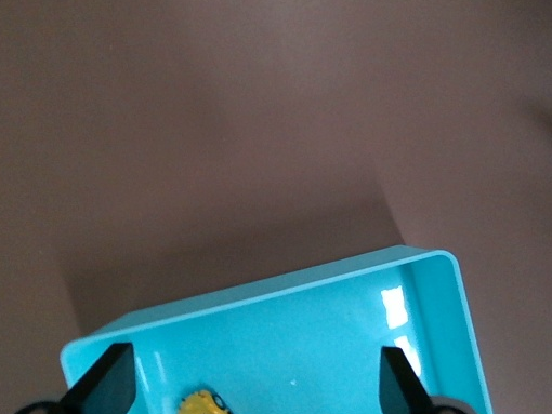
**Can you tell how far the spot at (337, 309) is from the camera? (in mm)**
Its depth is about 425 millimetres.

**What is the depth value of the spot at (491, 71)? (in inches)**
The spot at (491, 71) sits about 16.3 inches away.

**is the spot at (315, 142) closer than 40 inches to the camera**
Yes.

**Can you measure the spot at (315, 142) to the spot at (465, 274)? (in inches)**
8.1 inches or so.

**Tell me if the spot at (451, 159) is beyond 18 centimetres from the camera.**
Yes.

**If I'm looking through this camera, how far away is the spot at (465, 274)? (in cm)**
Depth: 42.5 centimetres.

